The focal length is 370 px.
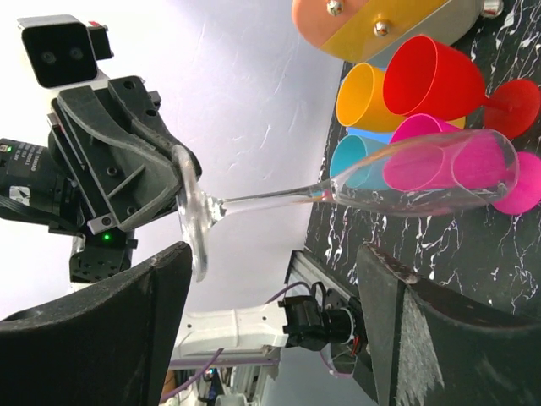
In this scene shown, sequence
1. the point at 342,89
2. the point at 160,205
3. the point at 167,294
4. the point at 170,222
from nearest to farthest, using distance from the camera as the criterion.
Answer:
the point at 167,294 → the point at 160,205 → the point at 342,89 → the point at 170,222

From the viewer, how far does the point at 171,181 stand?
0.20 metres

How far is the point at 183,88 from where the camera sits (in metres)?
0.78

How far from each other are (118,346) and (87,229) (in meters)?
0.29

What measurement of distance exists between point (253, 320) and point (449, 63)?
18.26 inches

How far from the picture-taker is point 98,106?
0.822 feet

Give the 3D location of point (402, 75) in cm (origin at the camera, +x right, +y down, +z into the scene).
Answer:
(15.3, -14.7, 41.4)

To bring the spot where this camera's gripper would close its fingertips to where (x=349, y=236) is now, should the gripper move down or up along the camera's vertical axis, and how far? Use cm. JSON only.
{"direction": "down", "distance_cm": 4.8}

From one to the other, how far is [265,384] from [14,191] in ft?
2.93

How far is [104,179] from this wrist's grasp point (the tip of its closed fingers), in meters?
0.15

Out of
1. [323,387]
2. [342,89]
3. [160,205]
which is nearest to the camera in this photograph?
[160,205]

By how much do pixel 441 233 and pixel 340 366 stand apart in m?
0.35

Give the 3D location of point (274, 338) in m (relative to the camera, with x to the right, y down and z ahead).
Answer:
(0.007, 0.223, 0.599)

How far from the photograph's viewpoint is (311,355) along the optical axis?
804mm

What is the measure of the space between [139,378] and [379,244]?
59.1 cm

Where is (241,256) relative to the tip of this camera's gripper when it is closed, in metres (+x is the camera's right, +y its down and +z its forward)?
(-0.071, 0.112, 0.754)

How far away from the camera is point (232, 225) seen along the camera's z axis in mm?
877

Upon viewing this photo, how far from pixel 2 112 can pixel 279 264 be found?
0.65 m

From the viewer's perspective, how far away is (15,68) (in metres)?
0.68

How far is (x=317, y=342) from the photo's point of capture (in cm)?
61.5

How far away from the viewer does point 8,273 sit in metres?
0.75

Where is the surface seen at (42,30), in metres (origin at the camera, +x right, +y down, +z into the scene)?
(-0.151, -0.115, 0.251)

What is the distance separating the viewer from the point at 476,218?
46.3cm

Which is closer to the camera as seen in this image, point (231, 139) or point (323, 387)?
point (323, 387)

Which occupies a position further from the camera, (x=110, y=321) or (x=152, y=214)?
(x=152, y=214)

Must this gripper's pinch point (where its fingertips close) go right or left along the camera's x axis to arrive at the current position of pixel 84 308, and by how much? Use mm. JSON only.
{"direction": "left", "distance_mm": 41}

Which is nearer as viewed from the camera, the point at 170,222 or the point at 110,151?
the point at 110,151
